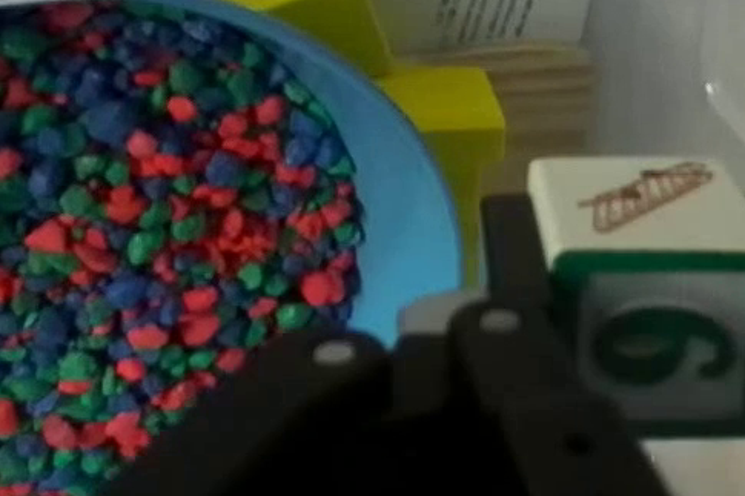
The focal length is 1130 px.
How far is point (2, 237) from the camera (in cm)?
22.2
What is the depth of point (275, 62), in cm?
23.2
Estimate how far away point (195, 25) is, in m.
0.220
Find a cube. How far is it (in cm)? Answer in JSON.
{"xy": [665, 264], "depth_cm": 13.9}
